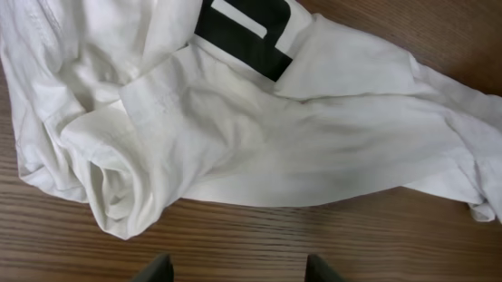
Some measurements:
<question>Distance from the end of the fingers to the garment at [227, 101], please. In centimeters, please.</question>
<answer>14.1</answer>
